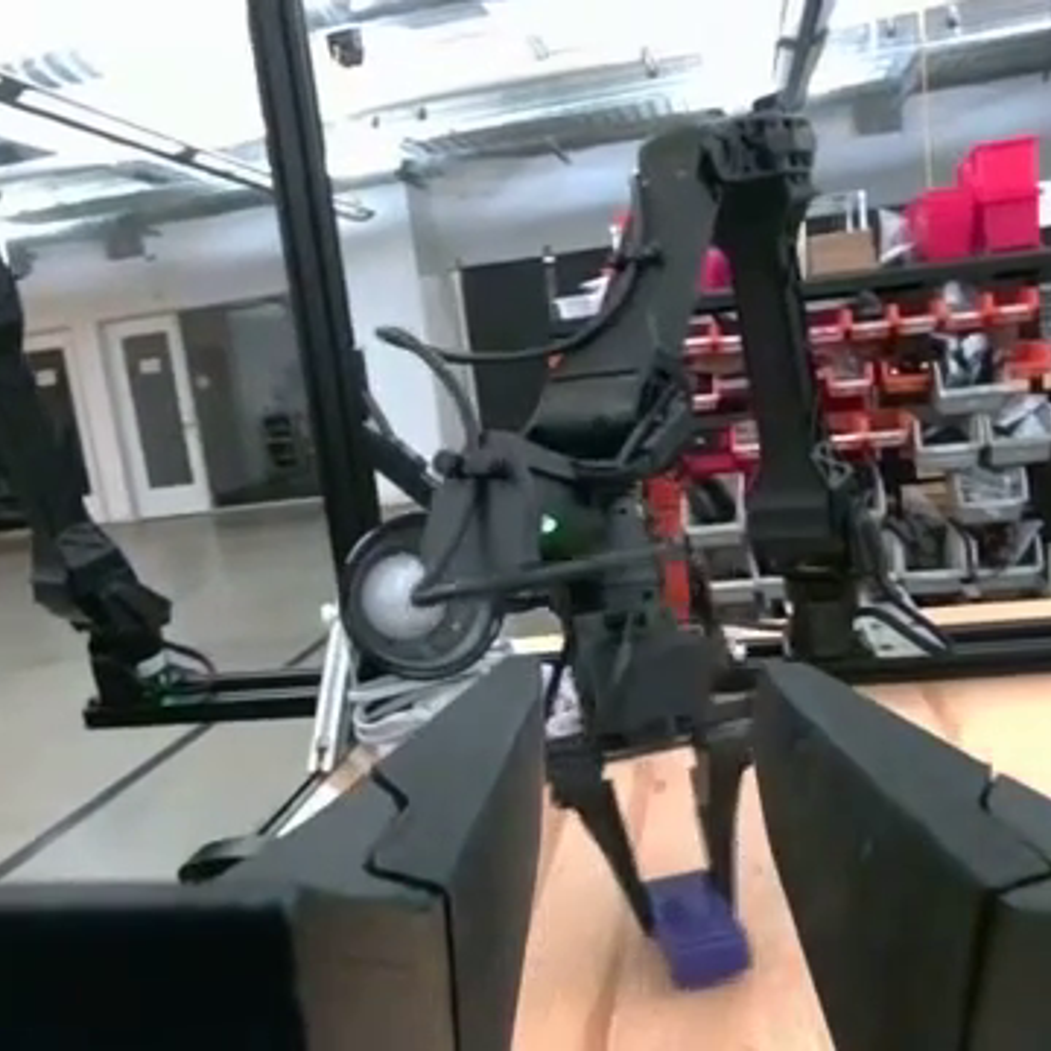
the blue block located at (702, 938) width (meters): 0.03
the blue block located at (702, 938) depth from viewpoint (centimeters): 40
